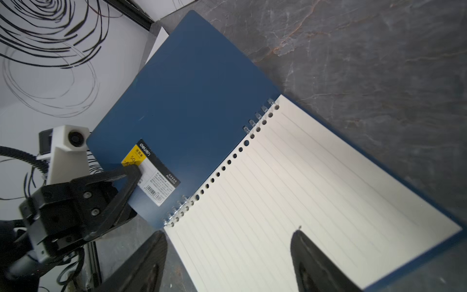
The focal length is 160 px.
In gripper coordinates, the vertical delta from the gripper's pointing axis to the dark navy spiral-bound notebook at column 197, row 101 is 46 mm up.
Laterally, the yellow-and-white printed label at column 152, row 171 lies away from the gripper tips by 93 mm left.
The dark navy spiral-bound notebook at column 197, row 101 lies ahead of the gripper tips, along the gripper axis, by 127 mm.
The approach-axis offset between the TCP and the yellow-and-white printed label at column 152, row 171 is 98 mm.
The left-right offset of the exposed cream lined page at column 316, row 189 with respect to the end effector is 75 mm right.
